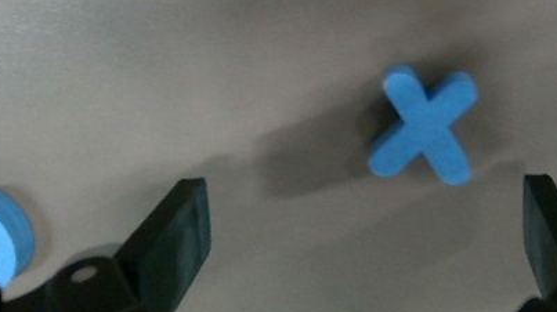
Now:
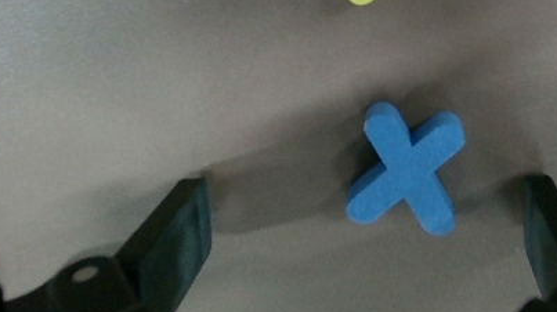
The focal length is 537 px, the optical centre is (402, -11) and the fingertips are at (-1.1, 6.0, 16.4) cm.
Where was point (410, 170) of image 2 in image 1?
[426, 125]
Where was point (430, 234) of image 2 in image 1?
[447, 184]
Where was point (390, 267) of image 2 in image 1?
[410, 217]
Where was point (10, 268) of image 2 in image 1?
[63, 244]
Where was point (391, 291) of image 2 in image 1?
[412, 241]
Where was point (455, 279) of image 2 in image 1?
[471, 227]
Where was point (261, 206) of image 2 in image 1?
[287, 169]
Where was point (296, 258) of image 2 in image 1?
[322, 215]
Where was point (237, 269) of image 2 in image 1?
[261, 238]
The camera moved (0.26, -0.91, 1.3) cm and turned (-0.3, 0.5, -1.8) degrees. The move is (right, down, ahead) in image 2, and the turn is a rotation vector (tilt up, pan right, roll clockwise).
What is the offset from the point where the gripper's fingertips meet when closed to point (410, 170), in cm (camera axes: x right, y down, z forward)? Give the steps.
Match in image 1: (426, 125)
Lens distortion: small
With the camera's turn undone = (426, 125) rotated by (0.3, -0.5, 1.8) degrees = (417, 123)
Shift in y = 123 - 170 = -47 px
Pixels from centre = 123 - (-11) = 134 px
Depth = (focal length * move down - pixels from centre * move ahead) / shift = (537 * (-0.91) - 134 * 1.3) / (-47) = (-488.67 - 174.2) / (-47) = -662.87 / (-47) = 14.1 cm
Right of the camera = (x - centre x) * depth / focal length = (410 - 402) * 14.1 / 537 = 0.2 cm
Down from the camera = (y - centre y) * depth / focal length = (170 - (-11)) * 14.1 / 537 = 4.8 cm
From the fingertips = (right, down, depth) - fingertips = (0.2, 4.8, 14.1) - (-1.1, 6.0, 16.4) = (1.3, -1.2, -2.3) cm
Is that point where the fingertips would close? maybe
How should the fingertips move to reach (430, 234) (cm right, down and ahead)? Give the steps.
Match in image 1: (447, 184)
Lens distortion: small
With the camera's turn undone = (447, 184) rotated by (0.3, -0.5, 1.8) degrees = (436, 182)
Shift in y = 182 - 234 = -52 px
Pixels from centre = 182 - (-11) = 193 px
Depth = (focal length * move down - pixels from centre * move ahead) / shift = (537 * (-0.91) - 193 * 1.3) / (-52) = (-488.67 - 250.9) / (-52) = -739.57 / (-52) = 14.2 cm
Right of the camera = (x - centre x) * depth / focal length = (430 - 402) * 14.2 / 537 = 0.7 cm
Down from the camera = (y - centre y) * depth / focal length = (234 - (-11)) * 14.2 / 537 = 6.5 cm
From the fingertips = (right, down, depth) - fingertips = (0.7, 6.5, 14.2) - (-1.1, 6.0, 16.4) = (1.8, 0.5, -2.2) cm
Is that point where the fingertips would close? yes
